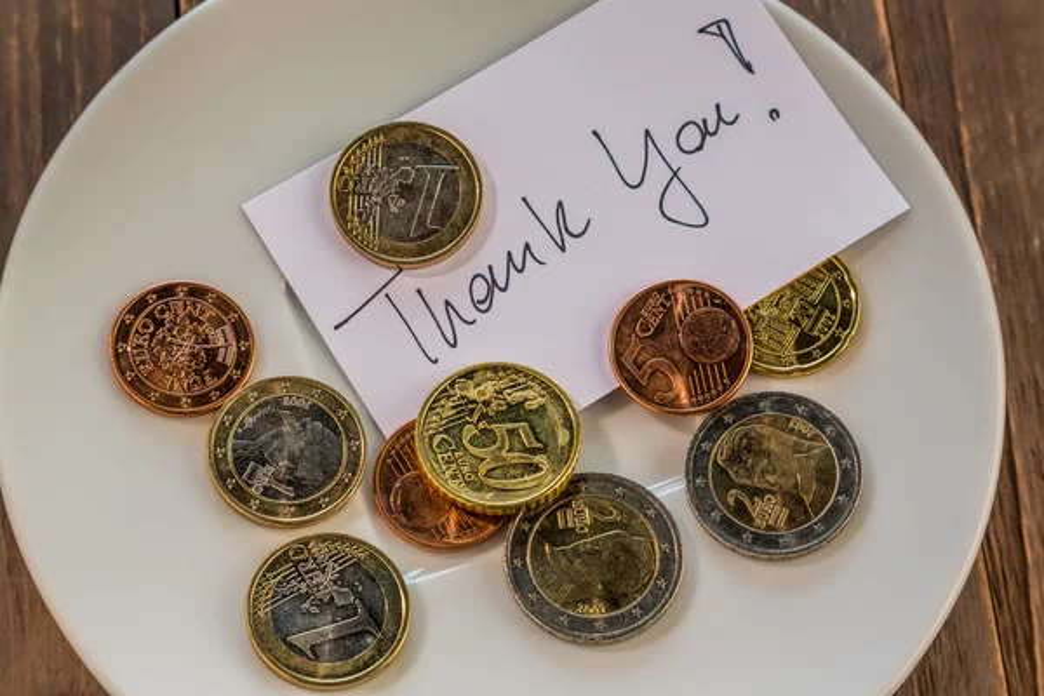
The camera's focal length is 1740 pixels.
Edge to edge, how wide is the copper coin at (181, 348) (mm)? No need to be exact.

21 mm.

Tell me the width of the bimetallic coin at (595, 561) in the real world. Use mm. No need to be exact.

26 mm.

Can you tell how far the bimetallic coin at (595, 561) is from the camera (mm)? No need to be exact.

255 mm.

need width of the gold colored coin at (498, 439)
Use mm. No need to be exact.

24 mm.

